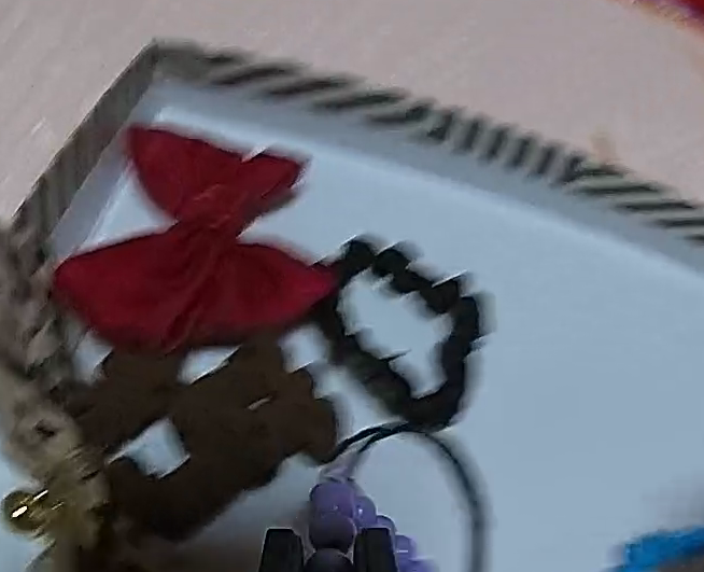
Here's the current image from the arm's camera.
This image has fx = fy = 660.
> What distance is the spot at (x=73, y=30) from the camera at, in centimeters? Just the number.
30.7
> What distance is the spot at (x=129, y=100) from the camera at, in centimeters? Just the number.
23.5
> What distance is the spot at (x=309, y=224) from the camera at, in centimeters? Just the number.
24.6
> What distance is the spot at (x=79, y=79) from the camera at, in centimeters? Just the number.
28.2
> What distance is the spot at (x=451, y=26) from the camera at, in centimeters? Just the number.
38.0
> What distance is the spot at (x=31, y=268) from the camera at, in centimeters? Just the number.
15.6
